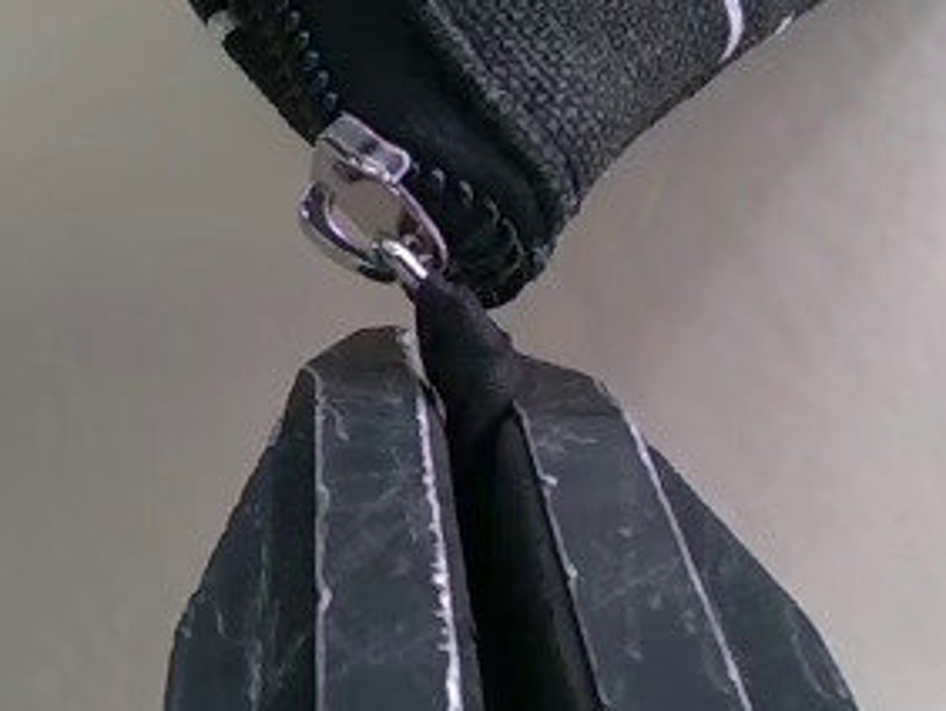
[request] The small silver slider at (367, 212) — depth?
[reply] approx. 95 mm
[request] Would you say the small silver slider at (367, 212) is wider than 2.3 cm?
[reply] nope
